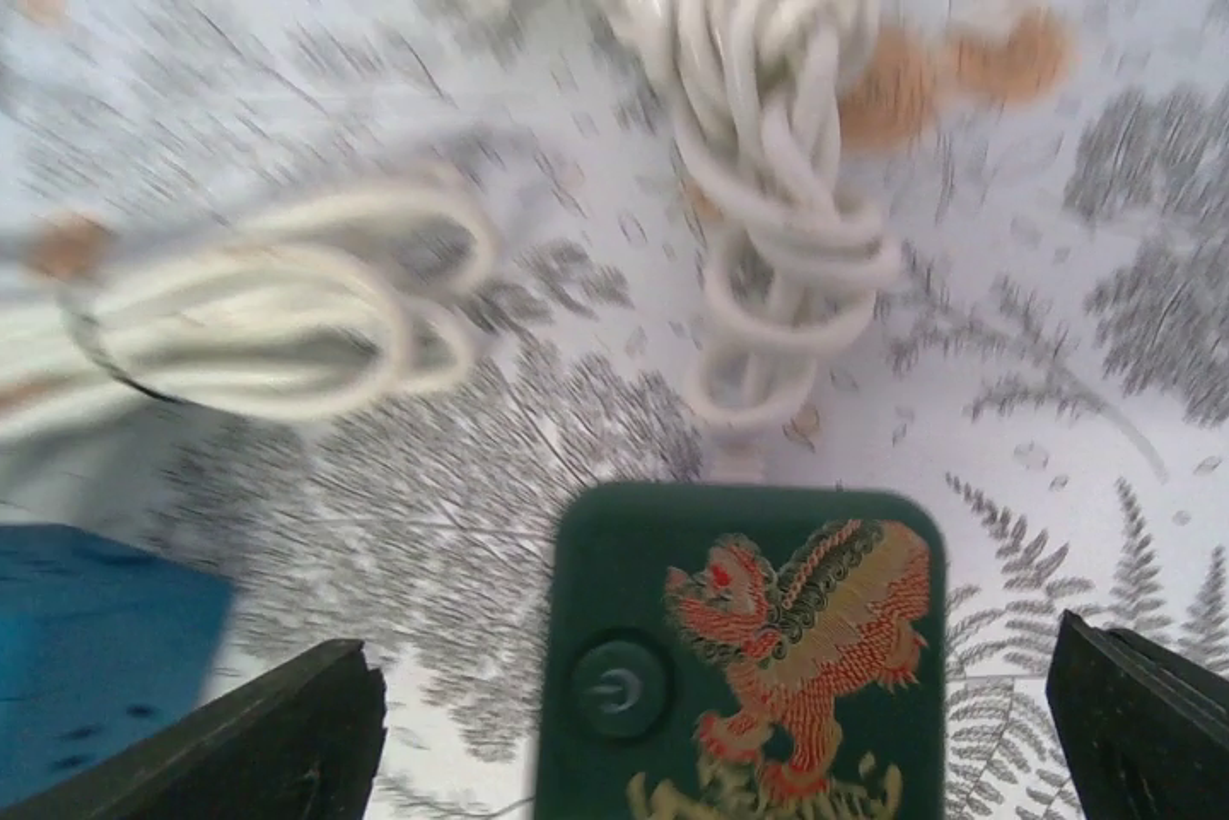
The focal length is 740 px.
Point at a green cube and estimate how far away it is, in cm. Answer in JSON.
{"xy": [750, 667], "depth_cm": 9.6}
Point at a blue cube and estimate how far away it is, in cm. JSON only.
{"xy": [84, 667], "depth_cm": 15.1}
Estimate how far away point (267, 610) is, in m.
0.193
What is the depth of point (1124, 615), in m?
0.180
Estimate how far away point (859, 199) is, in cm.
17.8
